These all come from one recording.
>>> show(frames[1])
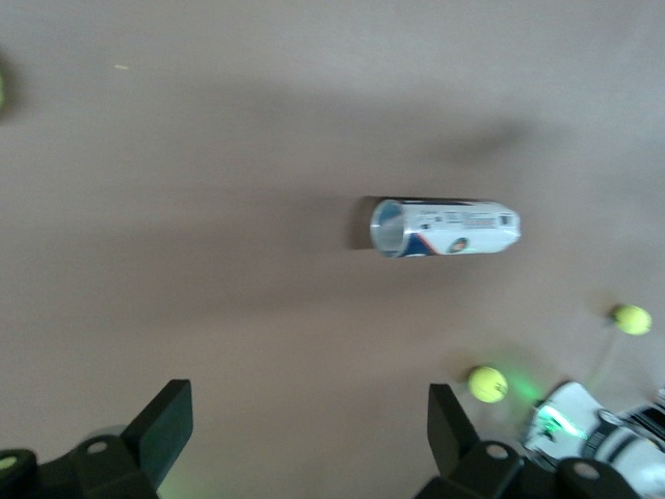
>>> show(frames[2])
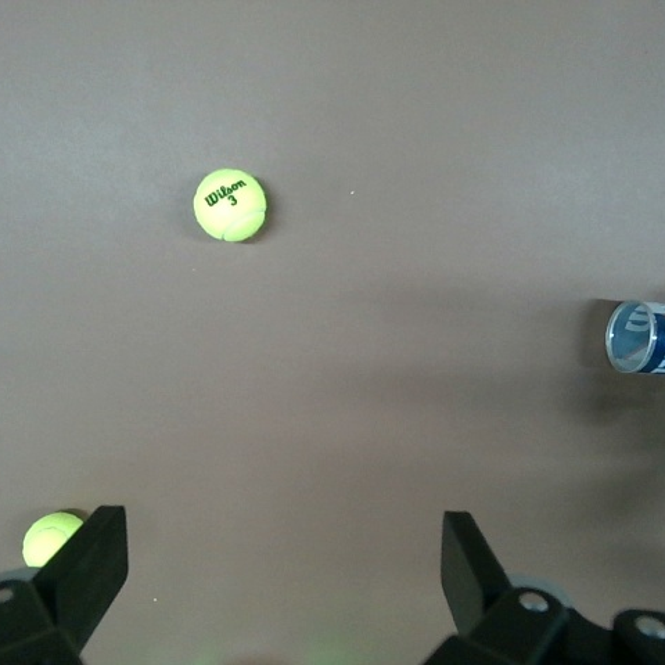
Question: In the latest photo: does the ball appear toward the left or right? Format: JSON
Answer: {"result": "left"}

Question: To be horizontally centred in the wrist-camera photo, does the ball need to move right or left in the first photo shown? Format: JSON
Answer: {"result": "left"}

